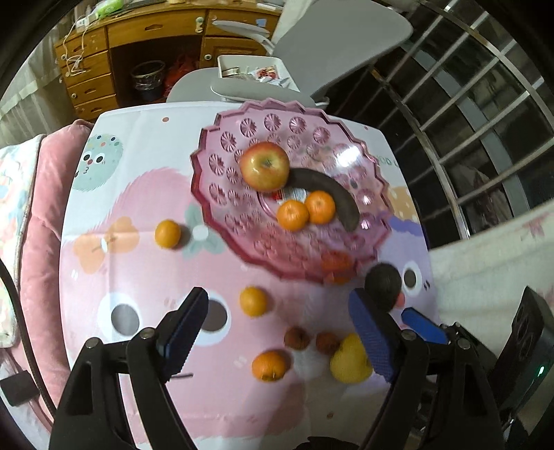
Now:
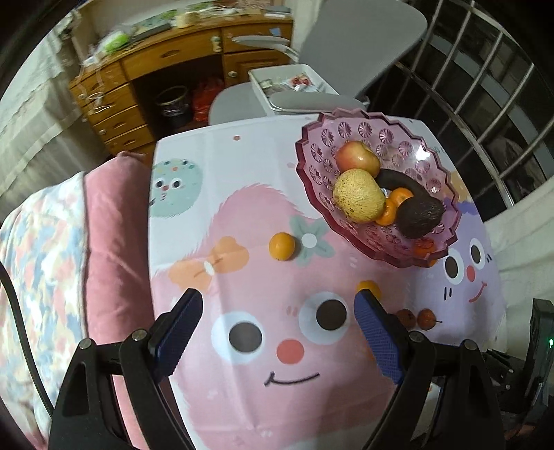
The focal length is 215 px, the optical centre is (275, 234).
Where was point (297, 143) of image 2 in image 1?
[203, 128]
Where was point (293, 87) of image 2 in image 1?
[258, 78]
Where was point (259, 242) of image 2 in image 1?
[151, 227]
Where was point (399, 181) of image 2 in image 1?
[321, 184]
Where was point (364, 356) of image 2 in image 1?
[244, 367]
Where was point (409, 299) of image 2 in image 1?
[310, 317]
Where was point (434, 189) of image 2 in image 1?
[365, 200]
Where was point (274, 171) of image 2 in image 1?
[187, 157]
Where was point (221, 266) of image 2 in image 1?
[114, 245]
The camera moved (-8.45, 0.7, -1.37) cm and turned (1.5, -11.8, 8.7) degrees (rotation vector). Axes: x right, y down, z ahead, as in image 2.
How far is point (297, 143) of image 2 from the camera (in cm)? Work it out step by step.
Same point in image 1: (203, 128)
Lens distortion: too large to triangulate
Depth ≈ 26.1 cm
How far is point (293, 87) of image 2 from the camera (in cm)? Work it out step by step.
Same point in image 1: (258, 78)
Lens distortion: too large to triangulate
Depth ≈ 67.8 cm
